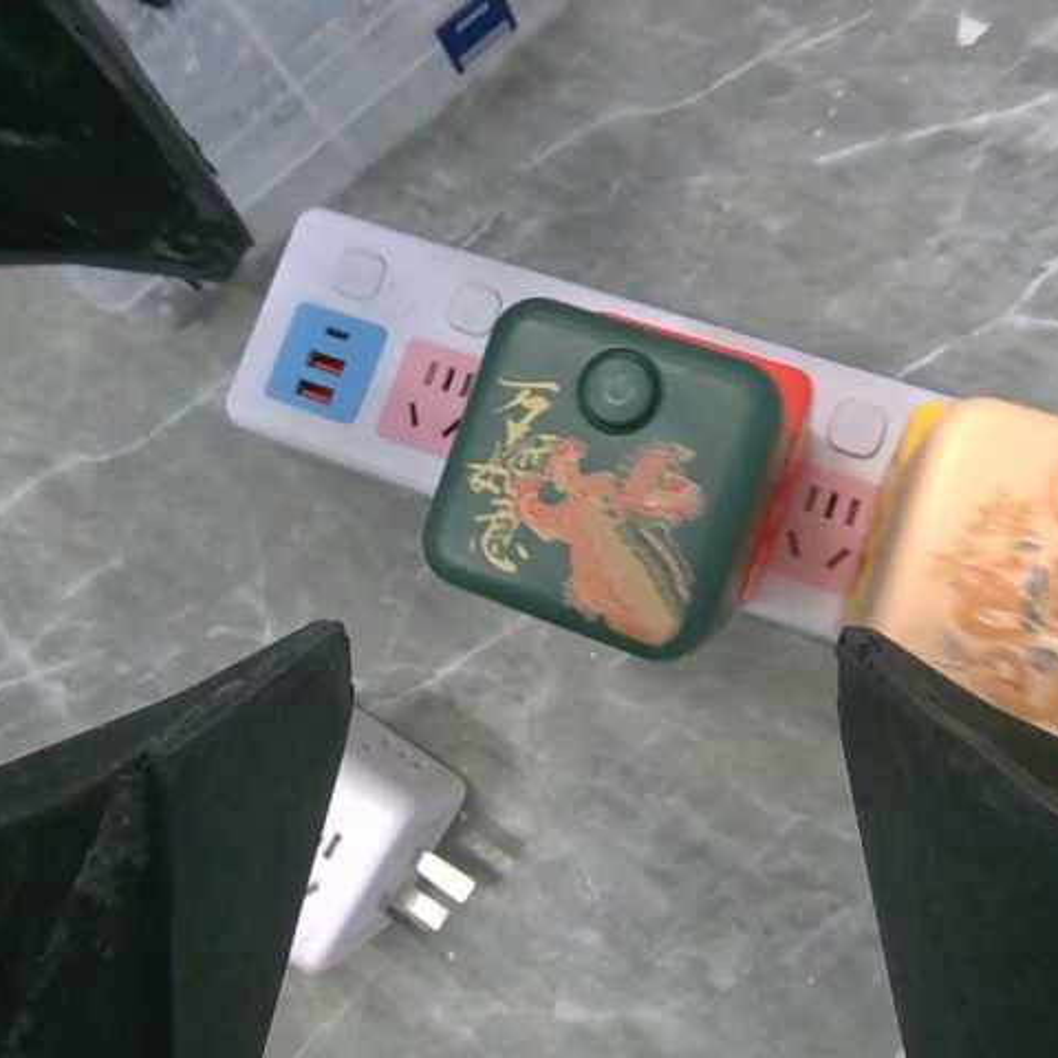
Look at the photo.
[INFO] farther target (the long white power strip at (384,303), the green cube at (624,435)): the long white power strip
